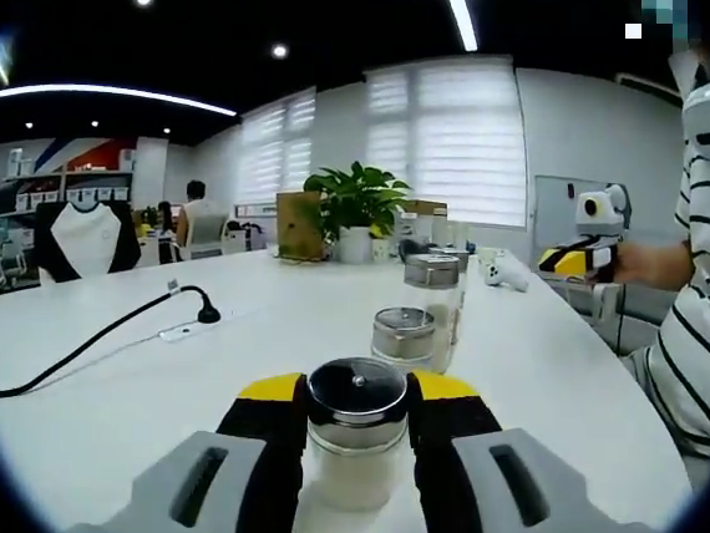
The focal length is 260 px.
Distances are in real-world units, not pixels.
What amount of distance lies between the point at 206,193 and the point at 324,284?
471.9 cm

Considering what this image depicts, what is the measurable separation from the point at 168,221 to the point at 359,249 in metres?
2.86

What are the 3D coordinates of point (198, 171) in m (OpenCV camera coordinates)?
(-3.127, -1.870, 4.298)

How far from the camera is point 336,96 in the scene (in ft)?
8.79

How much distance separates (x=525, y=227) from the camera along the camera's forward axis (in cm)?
197.8

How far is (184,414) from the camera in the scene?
0.16 m

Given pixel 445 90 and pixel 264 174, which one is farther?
pixel 264 174

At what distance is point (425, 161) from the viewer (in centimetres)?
233.6

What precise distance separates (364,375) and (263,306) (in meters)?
0.37

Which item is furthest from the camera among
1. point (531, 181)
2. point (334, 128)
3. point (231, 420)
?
point (334, 128)

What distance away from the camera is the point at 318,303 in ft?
1.57

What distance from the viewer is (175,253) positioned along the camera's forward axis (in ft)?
7.23

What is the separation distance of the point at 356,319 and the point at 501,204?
2214mm

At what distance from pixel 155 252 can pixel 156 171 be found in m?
2.78

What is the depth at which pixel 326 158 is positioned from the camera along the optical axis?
2.85 metres

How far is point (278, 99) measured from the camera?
311.0 centimetres

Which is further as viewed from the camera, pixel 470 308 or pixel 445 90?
pixel 445 90

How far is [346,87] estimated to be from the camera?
8.510ft

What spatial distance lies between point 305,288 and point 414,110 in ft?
8.14

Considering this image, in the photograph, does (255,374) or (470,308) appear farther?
(470,308)

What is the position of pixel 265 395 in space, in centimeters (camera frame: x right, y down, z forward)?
(-3.3, 4.7, 8.4)

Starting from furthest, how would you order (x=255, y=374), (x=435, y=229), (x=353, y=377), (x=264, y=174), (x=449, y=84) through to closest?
(x=264, y=174) > (x=449, y=84) > (x=435, y=229) > (x=255, y=374) > (x=353, y=377)

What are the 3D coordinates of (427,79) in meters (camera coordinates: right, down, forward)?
(0.755, -1.956, 2.150)
